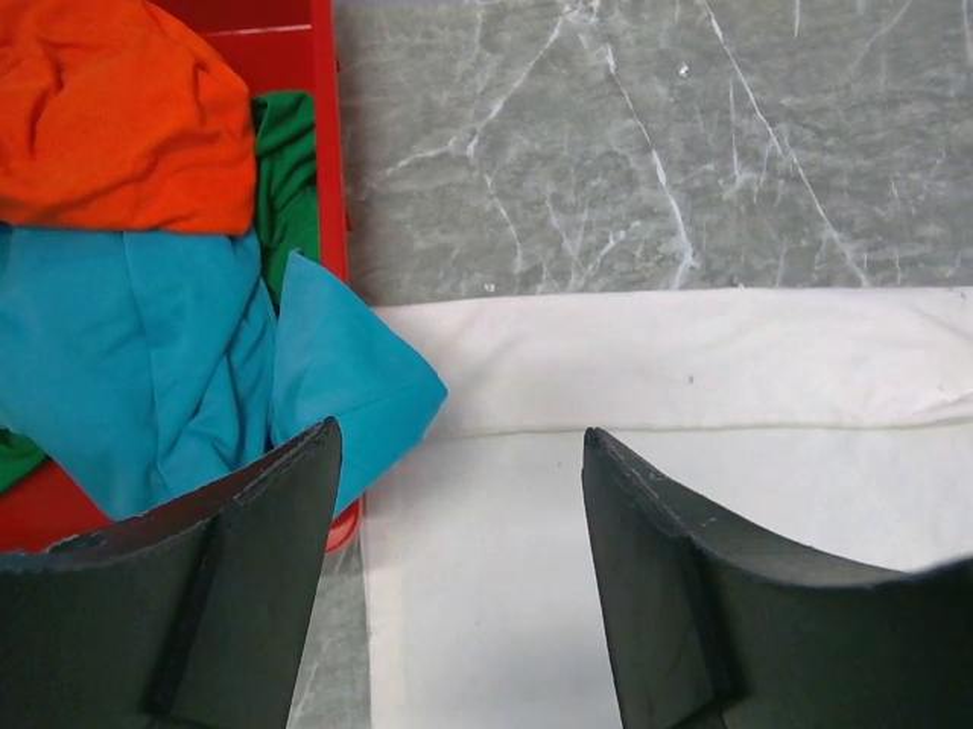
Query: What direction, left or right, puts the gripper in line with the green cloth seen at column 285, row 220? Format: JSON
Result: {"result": "left"}
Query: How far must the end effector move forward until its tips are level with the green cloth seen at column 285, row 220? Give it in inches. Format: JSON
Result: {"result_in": 10.0}
